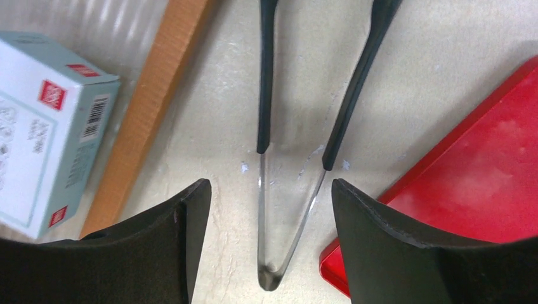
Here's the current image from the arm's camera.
jaw tips to the small white box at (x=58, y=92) forward along the approach axis ... 32 mm
side offset from the gripper to the small white box ... 109 mm left
